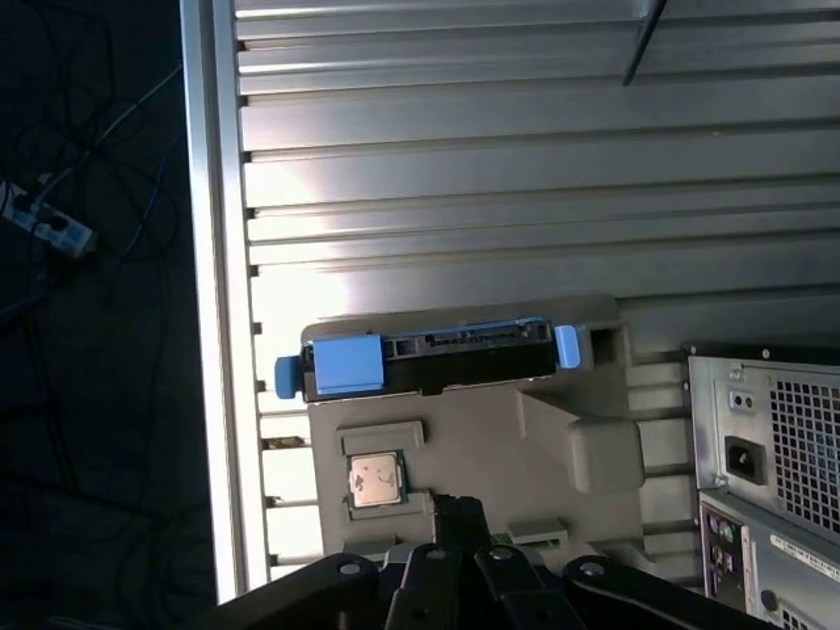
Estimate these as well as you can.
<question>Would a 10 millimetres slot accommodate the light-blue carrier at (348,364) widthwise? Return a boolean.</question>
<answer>false</answer>
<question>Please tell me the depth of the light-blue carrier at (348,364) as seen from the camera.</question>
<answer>about 19.8 centimetres</answer>
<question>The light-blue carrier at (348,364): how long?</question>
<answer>about 11.3 centimetres</answer>
